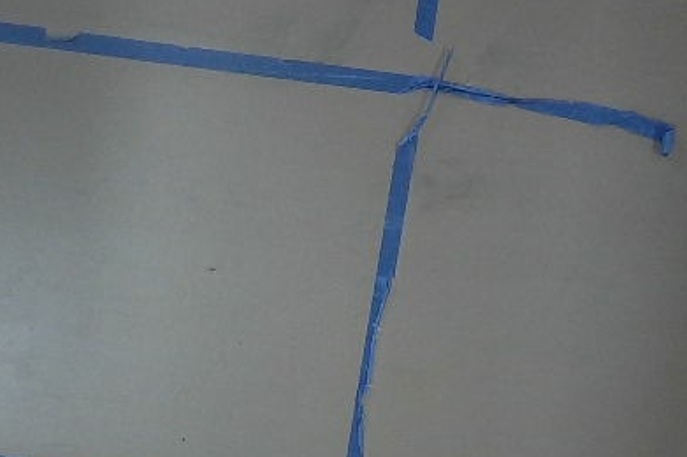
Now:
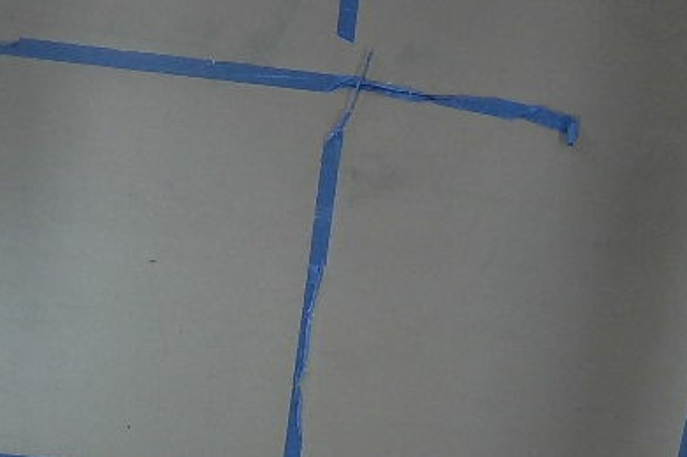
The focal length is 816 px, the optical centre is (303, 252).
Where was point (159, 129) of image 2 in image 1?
[221, 130]
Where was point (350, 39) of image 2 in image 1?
[428, 37]
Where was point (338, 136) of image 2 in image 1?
[412, 140]
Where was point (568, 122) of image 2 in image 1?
[663, 129]
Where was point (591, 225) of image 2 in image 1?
[683, 241]
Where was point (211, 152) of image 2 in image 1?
[276, 155]
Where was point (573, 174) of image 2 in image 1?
[666, 186]
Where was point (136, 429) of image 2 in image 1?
[191, 442]
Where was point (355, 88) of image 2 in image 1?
[432, 90]
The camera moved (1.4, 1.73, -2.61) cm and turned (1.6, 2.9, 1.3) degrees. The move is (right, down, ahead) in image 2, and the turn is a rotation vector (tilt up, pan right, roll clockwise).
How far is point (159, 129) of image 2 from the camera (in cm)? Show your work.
Match in image 1: (221, 130)
Lens distortion: small
Without the rotation = (221, 130) rotated by (-1.6, -2.9, -1.3) degrees = (177, 155)
Disparity in y = 155 - 129 = 26 px
Pixels from centre = 155 - 252 = -97 px
Depth = (focal length × move down - pixels from centre × move ahead) / disparity = (816 × 1.73 - (-97) × (-2.61)) / 26 = (1411.68 - 253.17) / 26 = 1158.51 / 26 = 44.6 cm
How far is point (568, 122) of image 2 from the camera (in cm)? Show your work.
Match in image 1: (663, 129)
Lens distortion: small
Without the rotation = (663, 129) rotated by (-1.6, -2.9, -1.3) degrees = (611, 147)
Disparity in x = 611 - 568 = 43 px
Pixels from centre = 611 - 303 = 308 px
Depth = (focal length × move right - pixels from centre × move ahead) / disparity = (816 × 1.4 - 308 × (-2.61)) / 43 = (1142.4 - (-803.88)) / 43 = 1946.28 / 43 = 45.3 cm
